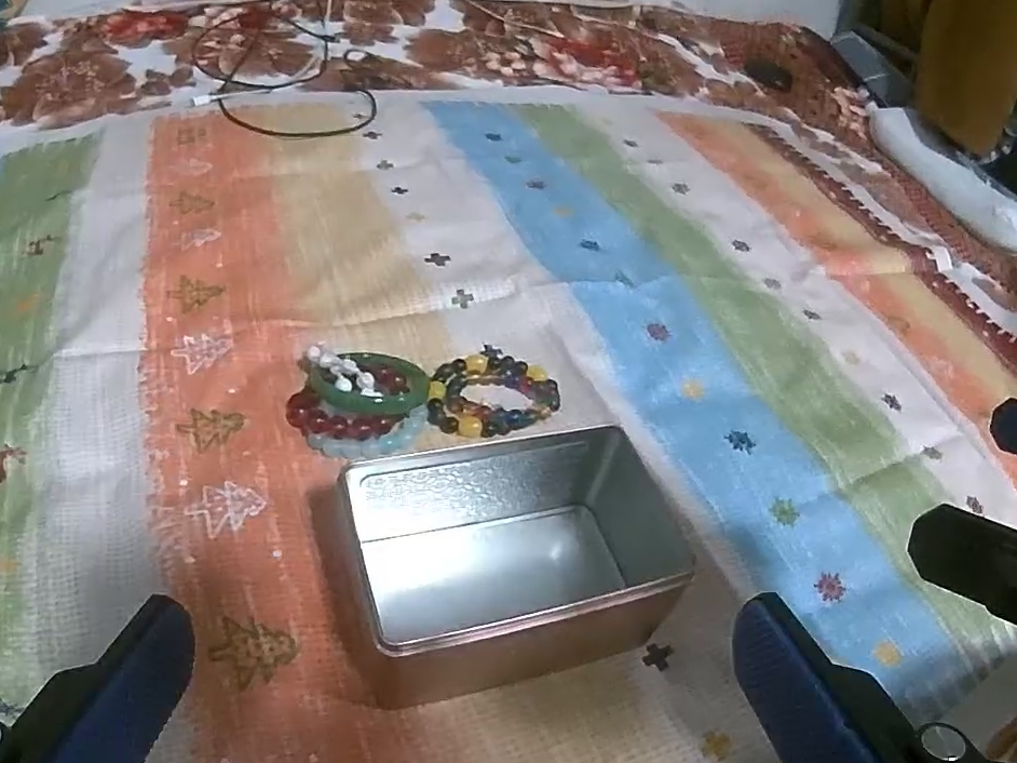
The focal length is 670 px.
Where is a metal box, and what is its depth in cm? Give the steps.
Pixel: (520, 556)
Endpoints: (493, 441), (538, 675)
Span in the image = √((538 - 493)² + (675 - 441)²) = 238 px
Real span ≈ 11.0 cm
Distance from the camera = focal length · real span / span in the image = 670 · 11.0 / 238 = 31.0 cm
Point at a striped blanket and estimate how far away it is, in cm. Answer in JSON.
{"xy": [23, 424], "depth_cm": 34.6}
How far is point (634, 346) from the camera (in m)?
0.478
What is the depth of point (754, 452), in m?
0.418
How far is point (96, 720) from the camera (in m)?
0.075
